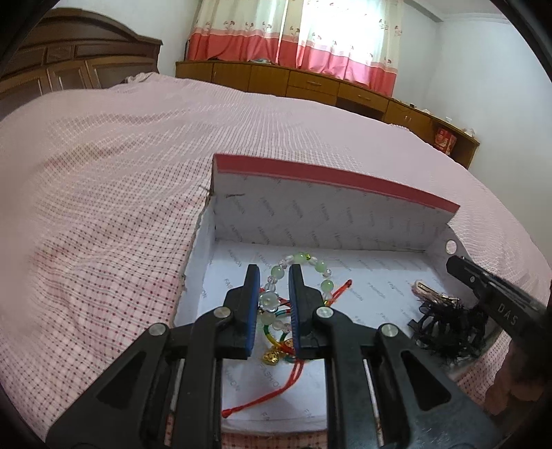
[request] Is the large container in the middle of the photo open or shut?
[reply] It is open, with its contents in view.
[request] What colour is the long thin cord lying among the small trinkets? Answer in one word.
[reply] Red
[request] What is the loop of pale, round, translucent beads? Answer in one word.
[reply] Bracelet
[request] Please estimate how far the little gold charm at pixel (x=270, y=357) lies from the open box at pixel (x=331, y=193). I need it in m.
[reply] 0.14 m
